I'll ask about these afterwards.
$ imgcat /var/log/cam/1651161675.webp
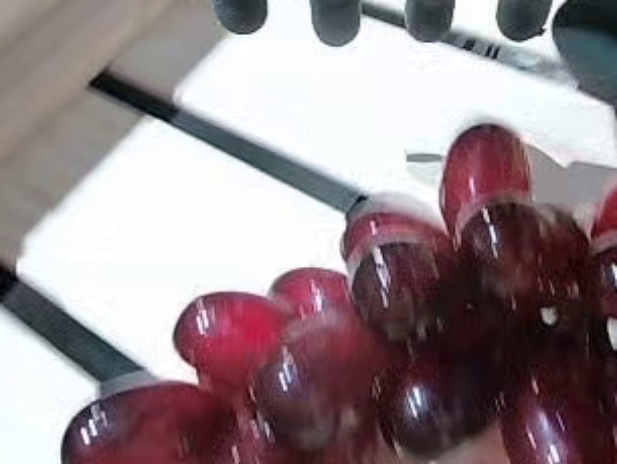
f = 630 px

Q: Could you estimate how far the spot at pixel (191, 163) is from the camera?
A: 23.5 cm
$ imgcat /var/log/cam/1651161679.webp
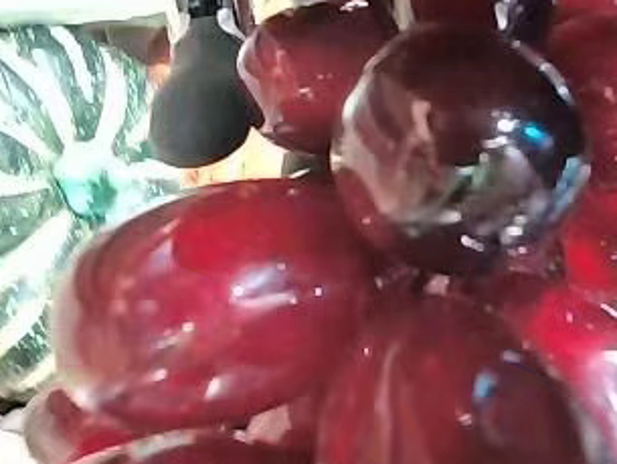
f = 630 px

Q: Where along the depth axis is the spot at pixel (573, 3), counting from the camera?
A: 10.2 cm
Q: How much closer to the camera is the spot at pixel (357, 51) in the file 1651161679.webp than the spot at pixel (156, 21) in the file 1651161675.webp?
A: 17.1 cm
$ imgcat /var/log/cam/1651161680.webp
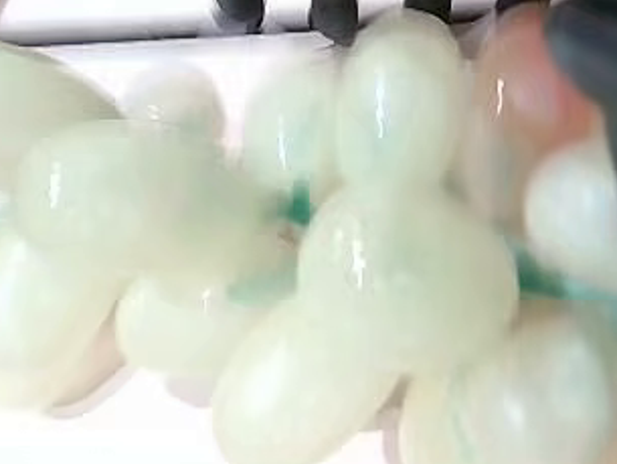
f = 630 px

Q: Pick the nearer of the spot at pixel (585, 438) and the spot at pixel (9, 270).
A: the spot at pixel (585, 438)
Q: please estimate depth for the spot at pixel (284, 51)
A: 19.8 cm
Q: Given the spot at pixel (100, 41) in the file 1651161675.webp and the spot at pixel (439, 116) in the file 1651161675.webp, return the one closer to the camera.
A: the spot at pixel (439, 116) in the file 1651161675.webp
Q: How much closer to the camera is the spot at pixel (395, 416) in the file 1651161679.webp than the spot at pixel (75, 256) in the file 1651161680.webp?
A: 4.9 cm
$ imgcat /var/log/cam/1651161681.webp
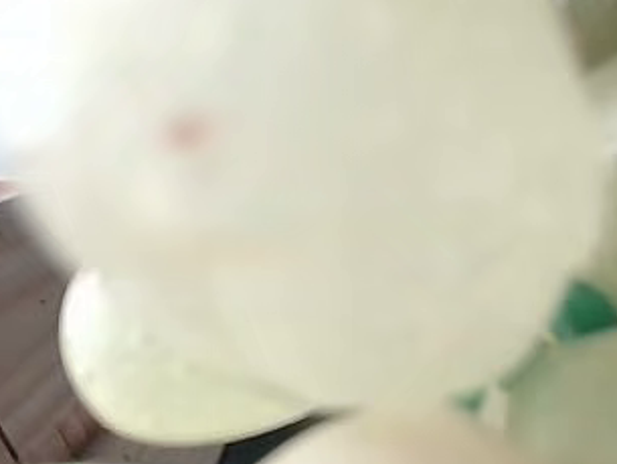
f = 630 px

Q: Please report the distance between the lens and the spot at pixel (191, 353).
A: 7.3 cm
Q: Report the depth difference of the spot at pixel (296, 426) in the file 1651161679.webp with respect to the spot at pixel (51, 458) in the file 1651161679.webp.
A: -3.4 cm
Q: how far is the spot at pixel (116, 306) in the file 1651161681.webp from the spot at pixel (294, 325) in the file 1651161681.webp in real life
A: 2.1 cm
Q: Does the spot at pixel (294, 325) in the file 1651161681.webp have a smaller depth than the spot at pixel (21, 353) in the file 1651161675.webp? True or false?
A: true
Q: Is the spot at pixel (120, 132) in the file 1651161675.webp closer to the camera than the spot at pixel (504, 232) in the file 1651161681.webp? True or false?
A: false
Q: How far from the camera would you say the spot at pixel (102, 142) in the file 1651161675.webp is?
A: 25.0 cm
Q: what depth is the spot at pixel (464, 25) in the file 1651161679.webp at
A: 7.2 cm
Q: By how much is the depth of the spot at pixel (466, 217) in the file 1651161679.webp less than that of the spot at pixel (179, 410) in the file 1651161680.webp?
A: 8.2 cm
